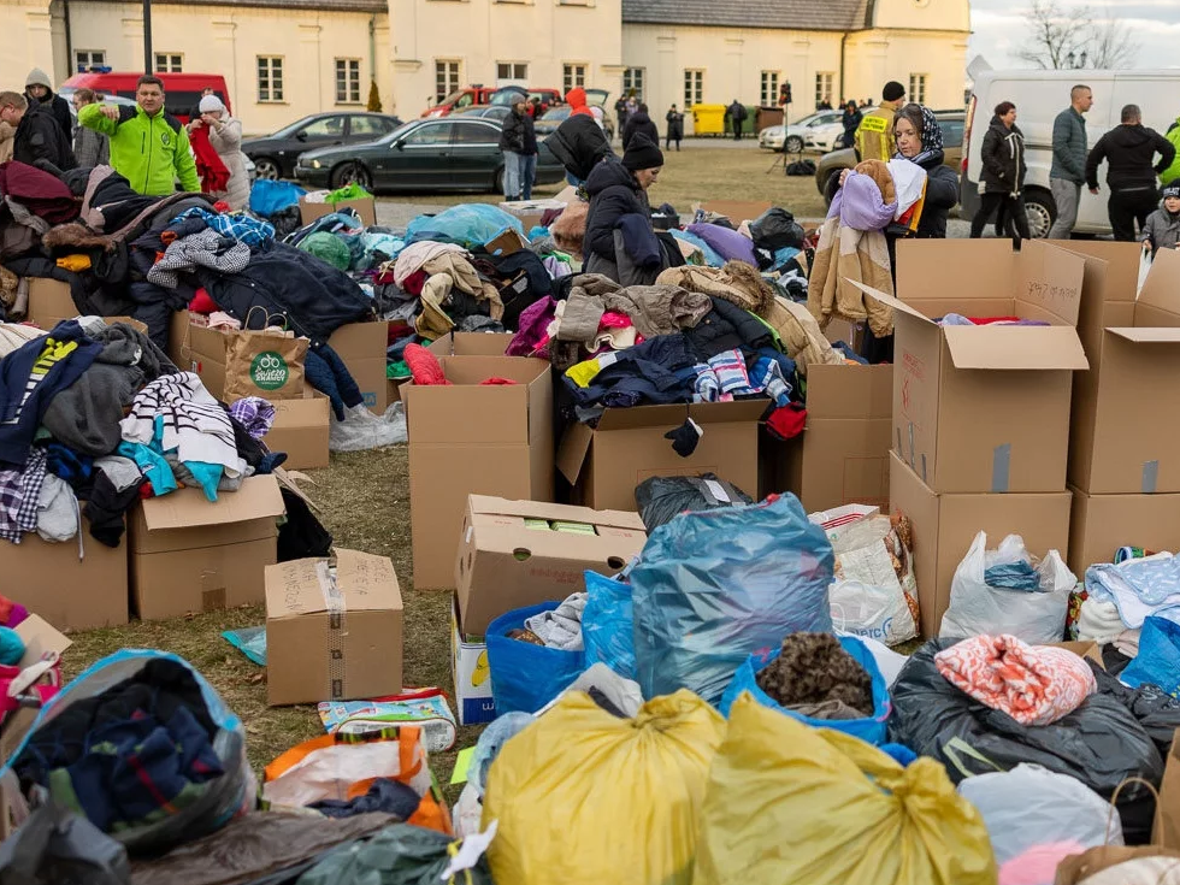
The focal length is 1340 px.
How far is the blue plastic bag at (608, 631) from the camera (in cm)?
369.9
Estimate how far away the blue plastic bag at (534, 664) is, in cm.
363.7
